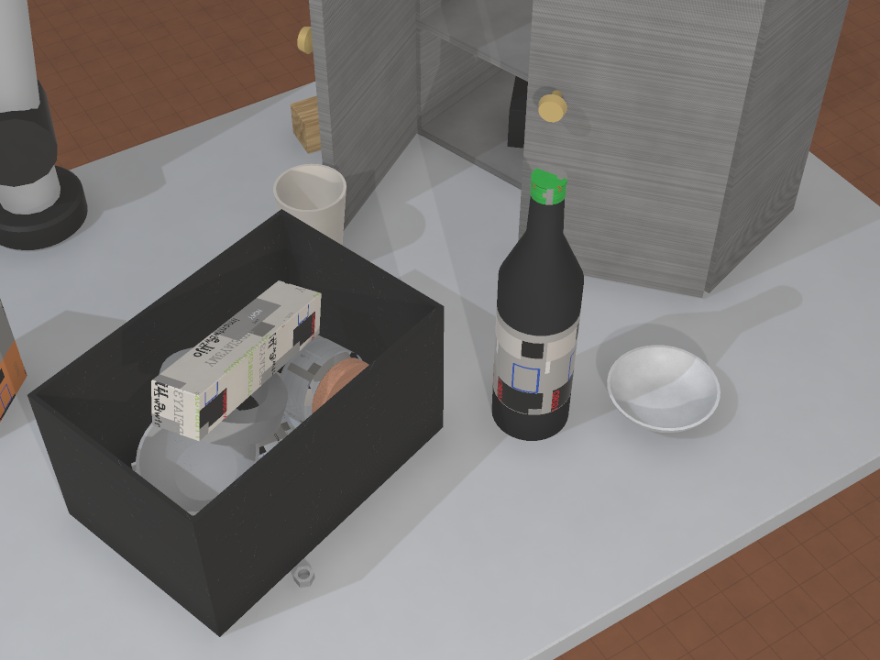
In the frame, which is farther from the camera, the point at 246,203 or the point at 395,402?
the point at 246,203

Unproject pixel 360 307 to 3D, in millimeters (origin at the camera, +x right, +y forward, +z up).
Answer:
(-75, 1244, 21)

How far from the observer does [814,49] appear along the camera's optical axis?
1.288m

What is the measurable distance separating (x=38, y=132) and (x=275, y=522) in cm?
52.1

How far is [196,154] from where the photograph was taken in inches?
61.56

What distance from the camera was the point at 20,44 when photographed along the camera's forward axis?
1.300m

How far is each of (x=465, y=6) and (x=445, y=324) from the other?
37.8 centimetres

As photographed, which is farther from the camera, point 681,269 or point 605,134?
point 681,269

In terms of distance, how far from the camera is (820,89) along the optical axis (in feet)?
4.473

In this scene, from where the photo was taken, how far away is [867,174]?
2825 millimetres

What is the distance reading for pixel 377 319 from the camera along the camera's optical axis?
4.057 feet

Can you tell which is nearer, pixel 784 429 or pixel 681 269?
pixel 784 429

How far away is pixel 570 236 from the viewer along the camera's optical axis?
138.6 cm

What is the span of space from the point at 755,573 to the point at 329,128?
1178 millimetres

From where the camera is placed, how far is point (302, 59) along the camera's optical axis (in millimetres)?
3108

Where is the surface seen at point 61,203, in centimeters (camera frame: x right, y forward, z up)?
(-41.8, 145.1, 13.9)

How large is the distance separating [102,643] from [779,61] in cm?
80.6
